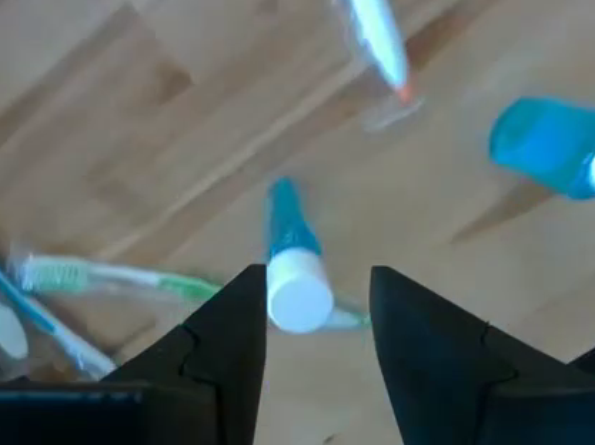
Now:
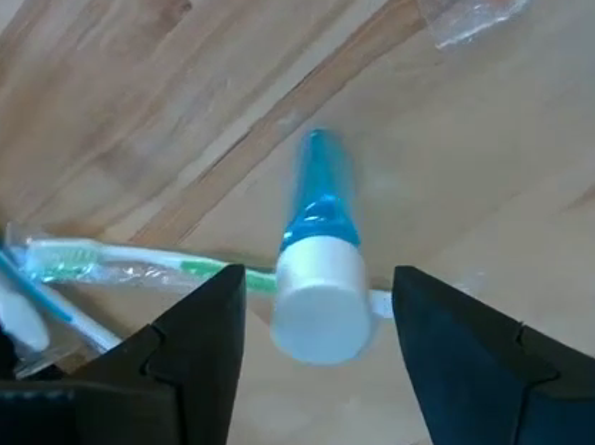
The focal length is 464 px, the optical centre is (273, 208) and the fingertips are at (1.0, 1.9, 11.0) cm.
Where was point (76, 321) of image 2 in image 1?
[57, 332]
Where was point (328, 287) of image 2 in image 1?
[310, 282]
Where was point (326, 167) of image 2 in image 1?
[292, 207]
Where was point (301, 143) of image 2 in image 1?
[271, 186]
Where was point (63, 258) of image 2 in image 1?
[59, 273]
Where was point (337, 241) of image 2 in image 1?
[309, 252]
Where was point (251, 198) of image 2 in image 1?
[222, 230]
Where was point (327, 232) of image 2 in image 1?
[304, 249]
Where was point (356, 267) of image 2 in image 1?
[321, 272]
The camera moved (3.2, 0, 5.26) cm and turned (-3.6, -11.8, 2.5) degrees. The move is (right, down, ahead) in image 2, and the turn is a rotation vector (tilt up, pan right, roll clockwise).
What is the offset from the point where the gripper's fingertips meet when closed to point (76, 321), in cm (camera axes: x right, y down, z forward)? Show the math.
Same point in image 1: (57, 332)
Lens distortion: small
Without the rotation = (57, 332) rotated by (3.6, 11.8, -2.5) degrees = (171, 300)
Shift in x = 171 - 76 = 95 px
Pixels from centre = 171 - 273 = -102 px
Depth = (focal length · move right - pixels from centre · move ahead) / shift = (464 · 3.2 - (-102) · 5.26) / 95 = (1484.8 - (-536.52)) / 95 = 2021.32 / 95 = 21.3 cm
Right of the camera = (x - centre x) · depth / focal length = (76 - 273) · 21.3 / 464 = -9.0 cm
Down from the camera = (y - centre y) · depth / focal length = (321 - 208) · 21.3 / 464 = 5.2 cm
Offset = (right, down, depth) - fingertips = (-9.0, 5.2, 21.3) - (1.0, 1.9, 11.0) = (-10.0, 3.3, 10.3) cm
Between the fingers? no
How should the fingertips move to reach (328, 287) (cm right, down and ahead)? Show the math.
Same point in image 1: (310, 282)
Lens distortion: small
Without the rotation = (310, 282) rotated by (3.6, 11.8, -2.5) degrees = (411, 251)
Shift in x = 411 - 328 = 83 px
Pixels from centre = 411 - 273 = 138 px
Depth = (focal length · move right - pixels from centre · move ahead) / shift = (464 · 3.2 - 138 · 5.26) / 83 = (1484.8 - 725.88) / 83 = 758.92 / 83 = 9.1 cm
Right of the camera = (x - centre x) · depth / focal length = (328 - 273) · 9.1 / 464 = 1.1 cm
Down from the camera = (y - centre y) · depth / focal length = (287 - 208) · 9.1 / 464 = 1.5 cm
Offset = (right, down, depth) - fingertips = (1.1, 1.5, 9.1) - (1.0, 1.9, 11.0) = (0.1, -0.4, -1.9) cm
Between the fingers? yes
